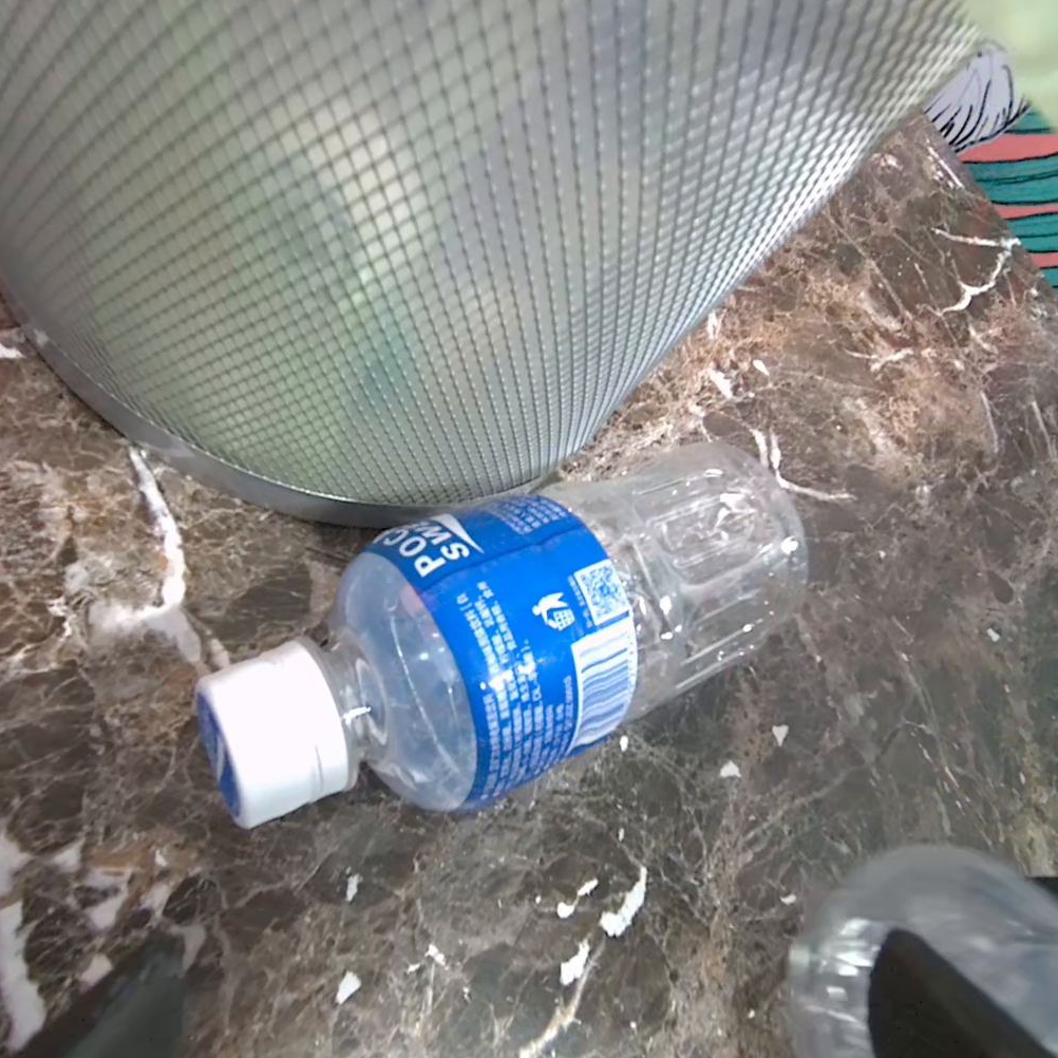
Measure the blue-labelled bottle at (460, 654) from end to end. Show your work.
Real size ≈ 15.8 cm
Endpoints: (222, 790), (774, 477)
Apparent size = sqrt((774 - 222)^2 + (790 - 477)^2) = 635 px
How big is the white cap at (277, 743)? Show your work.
Real size ≈ 2.9 cm
Endpoints: (244, 661), (302, 806)
Apparent size = sqrt((302 - 244)^2 + (806 - 661)^2) = 156 px
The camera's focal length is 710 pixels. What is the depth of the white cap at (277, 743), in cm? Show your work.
Depth = focal length * real size / apparent size = 710 * 2.9 / 156 = 13.2 cm
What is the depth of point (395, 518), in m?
0.211
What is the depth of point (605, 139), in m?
0.108
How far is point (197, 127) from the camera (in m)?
0.112
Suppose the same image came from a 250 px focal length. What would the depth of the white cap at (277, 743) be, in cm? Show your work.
Depth = focal length * real size / apparent size = 250 * 2.9 / 156 = 4.6 cm
